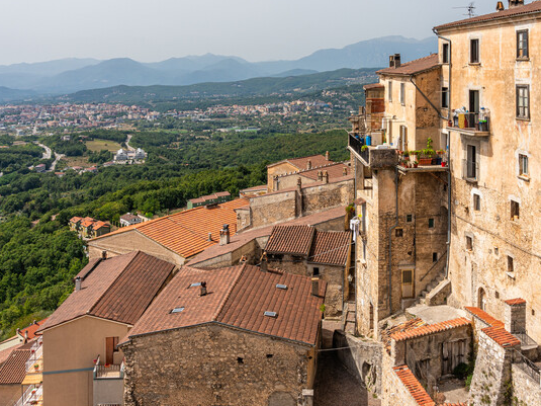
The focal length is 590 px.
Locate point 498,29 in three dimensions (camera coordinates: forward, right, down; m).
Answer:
(22.28, 8.85, -6.73)

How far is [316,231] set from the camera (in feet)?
120

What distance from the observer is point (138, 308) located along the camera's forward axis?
32059 millimetres

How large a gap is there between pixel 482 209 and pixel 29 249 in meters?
71.1

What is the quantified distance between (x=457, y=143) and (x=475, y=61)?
147 inches

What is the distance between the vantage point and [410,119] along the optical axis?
28.8 meters

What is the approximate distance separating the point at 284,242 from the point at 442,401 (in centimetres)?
1638

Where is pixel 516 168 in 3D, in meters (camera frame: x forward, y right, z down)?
(21.75, 9.29, -1.29)

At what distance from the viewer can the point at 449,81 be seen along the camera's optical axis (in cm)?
2692

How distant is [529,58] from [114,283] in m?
24.4

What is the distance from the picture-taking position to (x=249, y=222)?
43.6m

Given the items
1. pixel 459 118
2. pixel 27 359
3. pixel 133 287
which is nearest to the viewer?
pixel 459 118

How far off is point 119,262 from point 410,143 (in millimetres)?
20426

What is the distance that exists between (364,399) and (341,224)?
511 inches

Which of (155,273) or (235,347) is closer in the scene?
(235,347)

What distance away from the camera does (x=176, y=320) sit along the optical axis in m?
26.9

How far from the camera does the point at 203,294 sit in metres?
29.4

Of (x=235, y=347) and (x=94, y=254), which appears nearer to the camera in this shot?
(x=235, y=347)

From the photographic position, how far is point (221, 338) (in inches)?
1022

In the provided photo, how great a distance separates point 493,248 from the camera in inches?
927

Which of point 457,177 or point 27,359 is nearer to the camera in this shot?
point 457,177

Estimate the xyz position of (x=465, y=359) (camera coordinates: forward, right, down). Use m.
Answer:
(22.19, 7.41, 5.95)

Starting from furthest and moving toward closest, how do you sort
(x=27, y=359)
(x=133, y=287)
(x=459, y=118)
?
(x=27, y=359) > (x=133, y=287) > (x=459, y=118)
